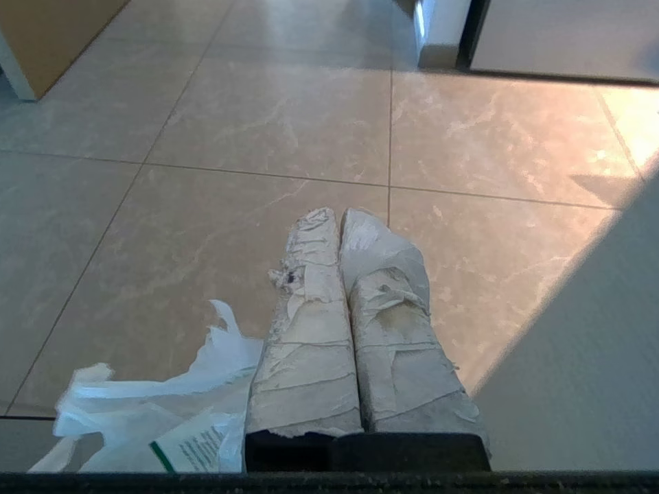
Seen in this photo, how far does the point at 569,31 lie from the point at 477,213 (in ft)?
2.33

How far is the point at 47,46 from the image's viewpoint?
127.1 cm

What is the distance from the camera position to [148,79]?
4.477ft

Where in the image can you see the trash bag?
(153, 425)

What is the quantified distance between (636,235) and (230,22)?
1694 mm

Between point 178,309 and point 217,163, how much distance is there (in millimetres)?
436

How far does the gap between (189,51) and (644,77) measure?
146.6 cm

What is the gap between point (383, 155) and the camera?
3.855 feet

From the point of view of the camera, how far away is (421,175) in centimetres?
113.4

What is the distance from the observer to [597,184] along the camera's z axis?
1.15 metres

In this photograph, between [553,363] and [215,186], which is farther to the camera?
[215,186]

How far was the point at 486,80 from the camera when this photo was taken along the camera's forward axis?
1.44 m

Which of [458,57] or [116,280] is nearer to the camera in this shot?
[116,280]

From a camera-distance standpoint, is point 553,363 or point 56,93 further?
point 56,93

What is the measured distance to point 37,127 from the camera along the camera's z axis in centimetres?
118.9

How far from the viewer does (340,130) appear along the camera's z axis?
1238 mm

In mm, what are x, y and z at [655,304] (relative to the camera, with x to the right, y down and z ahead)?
(169, 30, 239)

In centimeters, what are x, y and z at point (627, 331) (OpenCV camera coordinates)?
(16.7, 4.7, 25.8)
